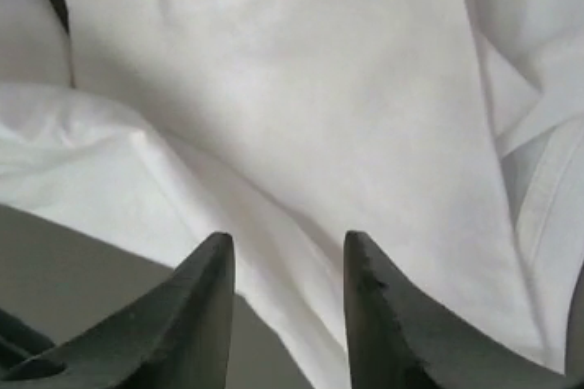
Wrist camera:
Q: How far forward along the tool axis does the white cloth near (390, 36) sit relative to the gripper's fingertips? Use millimeters. Number only.
A: 105
Q: From the jaws, how far left or right is the white cloth? Use millimeters. Number only. Use signs: + is left.
A: -36
